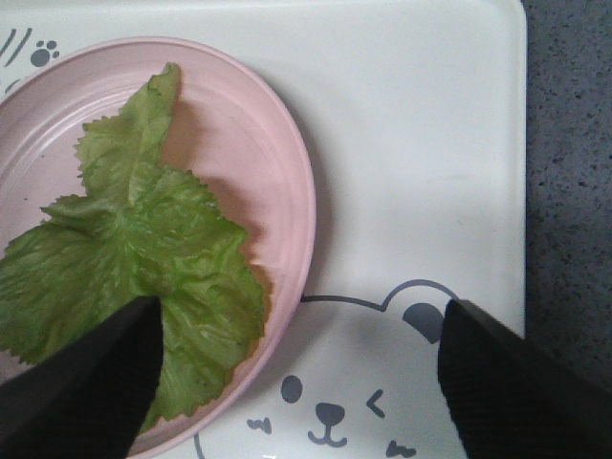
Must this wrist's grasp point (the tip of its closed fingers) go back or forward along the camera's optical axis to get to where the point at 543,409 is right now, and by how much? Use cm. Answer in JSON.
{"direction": "back", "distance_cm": 4.6}

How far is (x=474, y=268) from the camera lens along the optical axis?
194 millimetres

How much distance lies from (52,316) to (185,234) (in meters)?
0.070

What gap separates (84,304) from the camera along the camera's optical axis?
0.698 ft

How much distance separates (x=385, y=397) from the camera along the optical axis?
188mm

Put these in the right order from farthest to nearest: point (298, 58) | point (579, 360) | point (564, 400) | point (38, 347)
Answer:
point (298, 58)
point (38, 347)
point (579, 360)
point (564, 400)

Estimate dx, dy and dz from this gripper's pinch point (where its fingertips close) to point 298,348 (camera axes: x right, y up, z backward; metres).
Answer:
(-0.003, -0.027, -0.081)

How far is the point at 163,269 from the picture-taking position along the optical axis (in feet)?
0.697

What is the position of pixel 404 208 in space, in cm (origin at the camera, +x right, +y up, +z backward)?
(4.3, 0.2, -20.9)

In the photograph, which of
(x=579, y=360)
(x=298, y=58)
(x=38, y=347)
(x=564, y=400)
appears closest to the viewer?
(x=564, y=400)

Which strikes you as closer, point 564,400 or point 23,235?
point 564,400

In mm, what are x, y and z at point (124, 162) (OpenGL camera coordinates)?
(-89, 25, -234)

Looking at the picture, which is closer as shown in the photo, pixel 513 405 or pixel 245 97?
pixel 513 405

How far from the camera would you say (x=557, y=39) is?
219 millimetres

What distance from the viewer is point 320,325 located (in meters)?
0.202

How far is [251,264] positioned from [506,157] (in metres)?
0.119

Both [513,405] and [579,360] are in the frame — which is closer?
[513,405]

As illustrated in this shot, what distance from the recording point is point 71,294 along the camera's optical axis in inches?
8.35

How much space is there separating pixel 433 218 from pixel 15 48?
277 millimetres

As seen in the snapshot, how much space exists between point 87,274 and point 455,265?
0.161 m

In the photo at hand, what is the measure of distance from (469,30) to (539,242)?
4.15 inches

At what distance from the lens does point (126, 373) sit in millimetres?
94

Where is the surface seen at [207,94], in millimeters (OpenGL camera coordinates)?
(-50, 61, -242)

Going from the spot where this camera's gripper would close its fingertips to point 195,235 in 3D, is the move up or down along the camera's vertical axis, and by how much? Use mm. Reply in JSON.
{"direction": "up", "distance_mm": 21}

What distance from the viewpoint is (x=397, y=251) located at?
20.4 centimetres

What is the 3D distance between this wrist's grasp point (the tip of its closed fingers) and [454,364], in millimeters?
36
